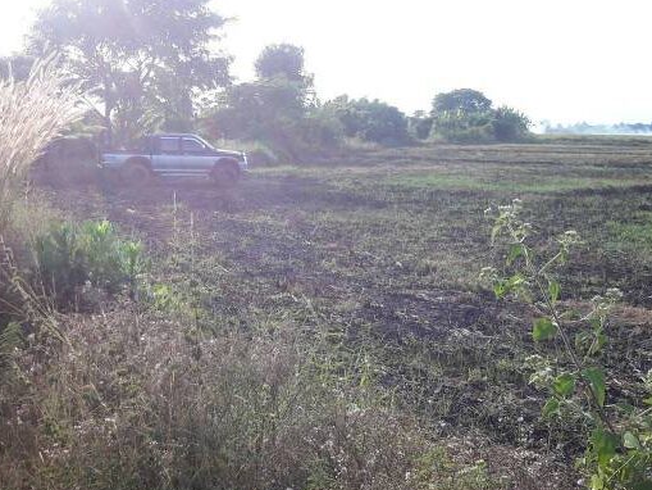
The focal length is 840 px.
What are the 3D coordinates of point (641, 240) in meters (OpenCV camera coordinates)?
(5.28, -0.07, 14.61)

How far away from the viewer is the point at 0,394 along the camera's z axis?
14.3 ft

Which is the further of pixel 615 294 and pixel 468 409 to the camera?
pixel 468 409

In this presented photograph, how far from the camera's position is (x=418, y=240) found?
555 inches

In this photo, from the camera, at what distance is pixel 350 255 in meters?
12.3

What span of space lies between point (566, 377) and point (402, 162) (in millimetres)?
34133

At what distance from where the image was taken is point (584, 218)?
58.3 ft

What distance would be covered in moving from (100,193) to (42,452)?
17.0 metres

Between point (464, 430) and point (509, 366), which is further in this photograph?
point (509, 366)

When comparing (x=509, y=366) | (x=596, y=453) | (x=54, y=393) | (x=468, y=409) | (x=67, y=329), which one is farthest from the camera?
(x=509, y=366)

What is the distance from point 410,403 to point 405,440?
152 centimetres

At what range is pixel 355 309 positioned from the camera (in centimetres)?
845

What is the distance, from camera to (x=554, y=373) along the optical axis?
2.69 metres

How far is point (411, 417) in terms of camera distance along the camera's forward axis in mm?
4117

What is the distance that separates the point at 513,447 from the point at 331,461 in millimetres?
1756

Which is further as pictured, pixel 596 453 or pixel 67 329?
pixel 67 329

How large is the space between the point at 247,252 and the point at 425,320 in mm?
4302

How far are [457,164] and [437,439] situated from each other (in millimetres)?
29947

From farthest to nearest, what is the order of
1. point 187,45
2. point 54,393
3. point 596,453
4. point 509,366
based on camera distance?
point 187,45 → point 509,366 → point 54,393 → point 596,453

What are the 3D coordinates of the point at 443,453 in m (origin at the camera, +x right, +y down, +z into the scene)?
(0.53, 0.94, 3.83)

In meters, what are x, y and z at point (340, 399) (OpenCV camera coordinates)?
(0.06, 0.72, 3.90)

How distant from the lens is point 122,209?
1706cm

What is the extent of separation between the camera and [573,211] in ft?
62.5
